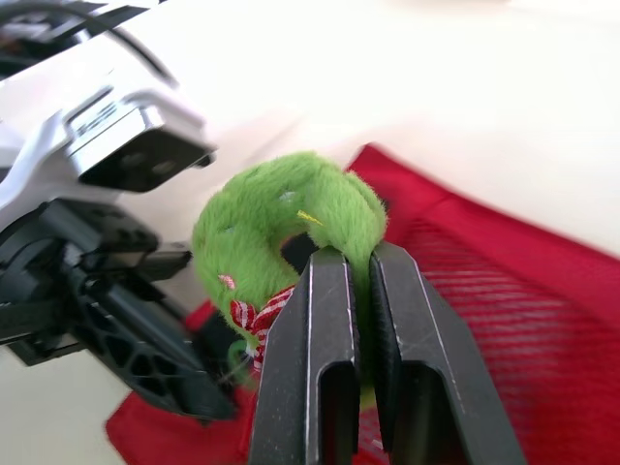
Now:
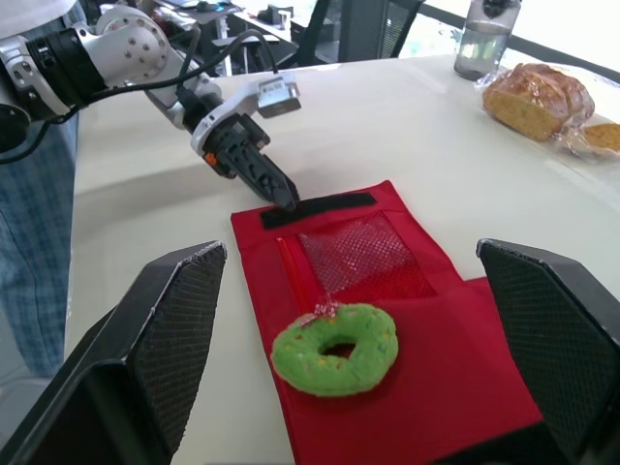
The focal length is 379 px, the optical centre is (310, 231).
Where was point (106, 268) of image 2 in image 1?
out of view
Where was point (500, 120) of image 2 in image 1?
out of view
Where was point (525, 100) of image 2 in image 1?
out of view
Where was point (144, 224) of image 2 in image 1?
out of view
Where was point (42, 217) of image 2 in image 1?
out of view
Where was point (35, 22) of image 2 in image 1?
out of view
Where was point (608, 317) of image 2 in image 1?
on the gripper
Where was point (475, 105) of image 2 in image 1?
out of view
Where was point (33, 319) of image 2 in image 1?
out of view
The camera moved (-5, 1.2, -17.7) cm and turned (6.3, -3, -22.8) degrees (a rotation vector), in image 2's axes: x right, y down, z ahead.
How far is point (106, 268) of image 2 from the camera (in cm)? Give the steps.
Match in image 1: out of view, so can't triangulate
Estimated depth ≈ 33.3 cm
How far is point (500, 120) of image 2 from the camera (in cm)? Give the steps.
Match in image 1: out of view, so can't triangulate
Estimated depth ≈ 56.6 cm
